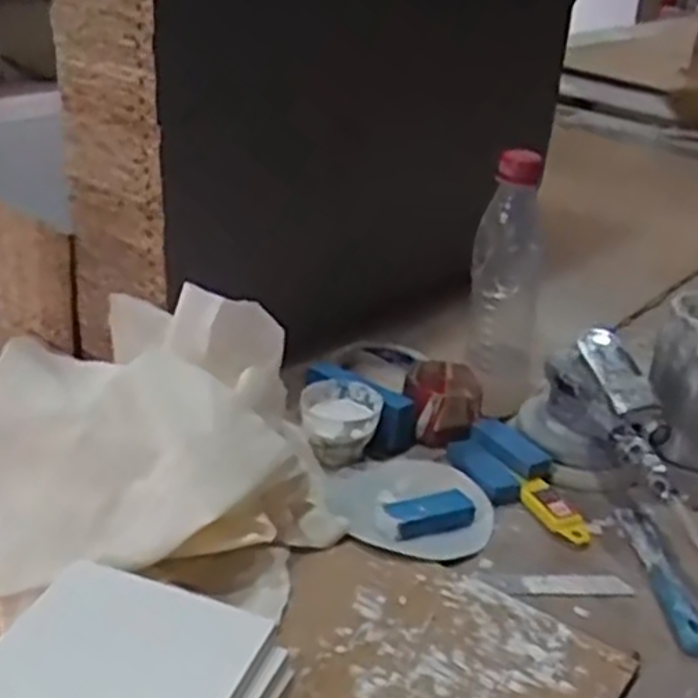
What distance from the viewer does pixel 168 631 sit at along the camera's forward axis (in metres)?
0.477

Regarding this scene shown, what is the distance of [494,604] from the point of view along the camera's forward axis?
22.12 inches

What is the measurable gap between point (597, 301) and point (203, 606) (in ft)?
2.570

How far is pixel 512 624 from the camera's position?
547 millimetres

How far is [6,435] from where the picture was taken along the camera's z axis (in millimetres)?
540

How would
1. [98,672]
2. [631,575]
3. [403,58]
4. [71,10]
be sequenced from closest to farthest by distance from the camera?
[98,672], [631,575], [71,10], [403,58]

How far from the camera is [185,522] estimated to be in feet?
1.668

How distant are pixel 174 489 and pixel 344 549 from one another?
0.442 ft

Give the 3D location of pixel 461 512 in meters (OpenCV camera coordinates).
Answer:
(0.080, 0.116, 0.640)

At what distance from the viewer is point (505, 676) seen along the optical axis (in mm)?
507

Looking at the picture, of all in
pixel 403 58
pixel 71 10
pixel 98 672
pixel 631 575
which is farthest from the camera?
pixel 403 58

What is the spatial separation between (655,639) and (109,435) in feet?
1.157

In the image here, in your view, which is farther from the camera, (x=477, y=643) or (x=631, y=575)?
(x=631, y=575)

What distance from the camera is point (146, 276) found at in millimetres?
717

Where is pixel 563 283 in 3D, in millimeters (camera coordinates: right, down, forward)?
(267, -81, 1121)

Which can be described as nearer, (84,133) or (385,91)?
(84,133)

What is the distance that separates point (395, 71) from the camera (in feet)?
3.728

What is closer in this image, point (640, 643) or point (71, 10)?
point (640, 643)

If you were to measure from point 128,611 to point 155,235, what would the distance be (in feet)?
1.019

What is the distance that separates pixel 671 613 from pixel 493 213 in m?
0.323

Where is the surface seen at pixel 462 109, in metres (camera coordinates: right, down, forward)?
(0.147, -0.309, 1.173)

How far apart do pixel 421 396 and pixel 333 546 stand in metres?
0.164

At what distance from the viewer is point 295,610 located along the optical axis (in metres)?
0.545
